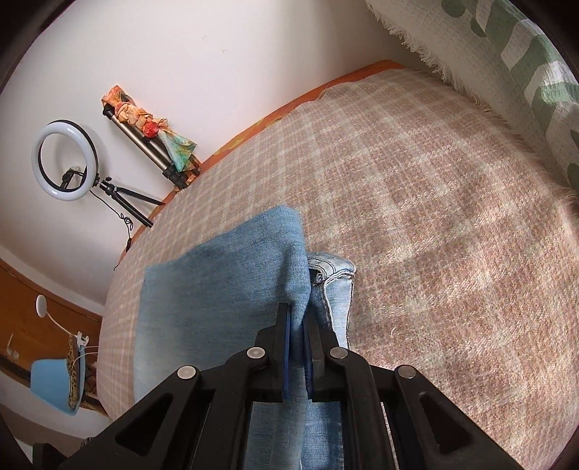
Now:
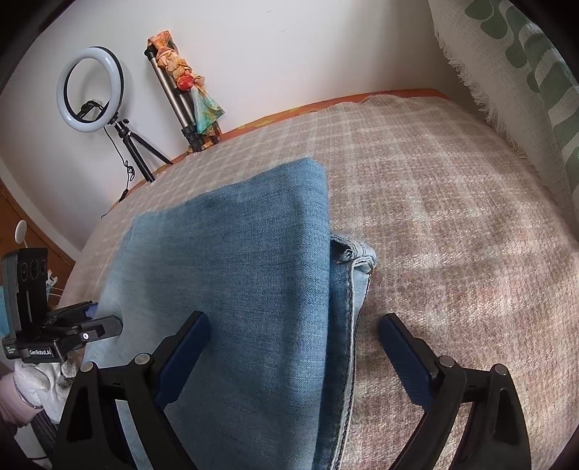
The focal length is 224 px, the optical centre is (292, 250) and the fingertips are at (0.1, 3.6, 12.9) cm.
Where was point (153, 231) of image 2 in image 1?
[166, 282]
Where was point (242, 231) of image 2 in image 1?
[241, 275]
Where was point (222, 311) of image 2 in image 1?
[243, 340]
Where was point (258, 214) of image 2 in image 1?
[251, 260]
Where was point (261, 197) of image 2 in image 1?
[249, 246]
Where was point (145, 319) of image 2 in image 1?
[178, 358]
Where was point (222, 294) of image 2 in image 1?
[238, 327]
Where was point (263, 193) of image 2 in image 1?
[250, 242]
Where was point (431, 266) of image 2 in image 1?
[405, 257]
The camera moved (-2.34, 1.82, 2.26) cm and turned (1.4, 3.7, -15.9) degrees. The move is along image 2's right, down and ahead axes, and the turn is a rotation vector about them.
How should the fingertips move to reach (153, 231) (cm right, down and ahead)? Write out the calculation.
Match in image 1: (166, 282)
Lens distortion: too large to triangulate
Depth by eye: about 17.5 cm
Right of the camera: about -12.6 cm
Down from the camera: about -1.7 cm
From the fingertips = (right, down, depth) - fingertips = (-12.6, -1.7, 17.5) - (0.1, 3.6, 12.9) = (-12.7, -5.3, 4.6) cm
Would the fingertips close on that exact spot? no
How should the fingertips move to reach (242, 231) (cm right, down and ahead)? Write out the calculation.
Match in image 1: (241, 275)
Lens distortion: small
Corrected for the turn = (241, 275) rotated by (-1.4, -3.7, 15.9) degrees = (220, 264)
Parallax in y = 264 - 231 = 33 px
Pixels from centre = 264 - 250 = 14 px
Depth = (focal length * move down - pixels from centre * move ahead) / parallax = (224 * 1.82 - 14 * 2.26) / 33 = (407.68 - 31.64) / 33 = 376.04 / 33 = 11.4 cm
Right of the camera = (x - centre x) * depth / focal length = (242 - 292) * 11.4 / 224 = -2.5 cm
Down from the camera = (y - centre y) * depth / focal length = (231 - 250) * 11.4 / 224 = -1.0 cm
From the fingertips = (right, down, depth) - fingertips = (-2.5, -1.0, 11.4) - (0.1, 3.6, 12.9) = (-2.6, -4.6, -1.5) cm
Would the fingertips close on that exact spot? no
